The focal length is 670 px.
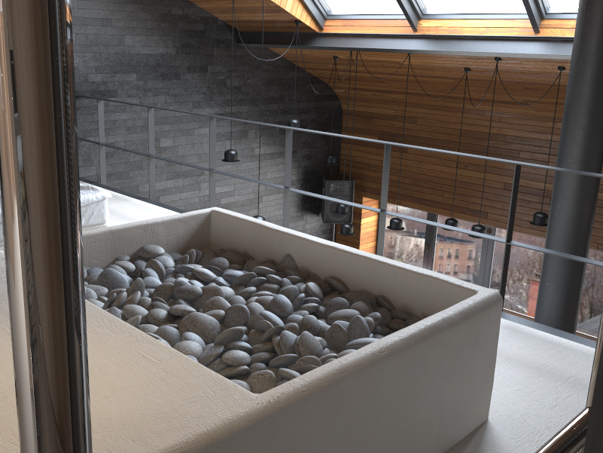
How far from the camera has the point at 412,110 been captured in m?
9.61

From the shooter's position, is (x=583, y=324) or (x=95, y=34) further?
(x=583, y=324)

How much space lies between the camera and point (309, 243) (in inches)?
133

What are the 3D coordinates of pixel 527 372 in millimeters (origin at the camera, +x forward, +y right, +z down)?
(3340, 1113, 721)

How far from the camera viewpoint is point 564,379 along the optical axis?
329cm

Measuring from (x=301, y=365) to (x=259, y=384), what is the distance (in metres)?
0.19

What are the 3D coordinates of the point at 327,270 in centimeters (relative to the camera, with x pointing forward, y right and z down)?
(332, 13, 22)

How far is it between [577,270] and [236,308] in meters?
2.74

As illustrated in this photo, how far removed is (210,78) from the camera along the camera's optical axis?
8524 millimetres

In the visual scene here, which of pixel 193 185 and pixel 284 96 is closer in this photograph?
pixel 193 185

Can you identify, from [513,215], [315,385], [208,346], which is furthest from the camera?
[513,215]

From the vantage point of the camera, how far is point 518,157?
873 cm

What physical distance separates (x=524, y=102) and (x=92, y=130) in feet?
16.8

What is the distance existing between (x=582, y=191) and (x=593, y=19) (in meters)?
1.06

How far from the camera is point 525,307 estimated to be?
9.53 metres

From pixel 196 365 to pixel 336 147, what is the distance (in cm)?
884

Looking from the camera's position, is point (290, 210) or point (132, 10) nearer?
point (132, 10)

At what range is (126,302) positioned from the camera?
2.84 metres

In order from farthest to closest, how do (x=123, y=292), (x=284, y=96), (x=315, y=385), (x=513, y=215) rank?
(x=284, y=96) → (x=513, y=215) → (x=123, y=292) → (x=315, y=385)

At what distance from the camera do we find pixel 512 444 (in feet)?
8.95

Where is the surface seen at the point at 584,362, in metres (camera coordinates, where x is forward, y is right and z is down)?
(3.48, 1.45, 0.70)

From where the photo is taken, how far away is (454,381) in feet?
8.43

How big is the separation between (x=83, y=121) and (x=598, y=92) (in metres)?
5.32
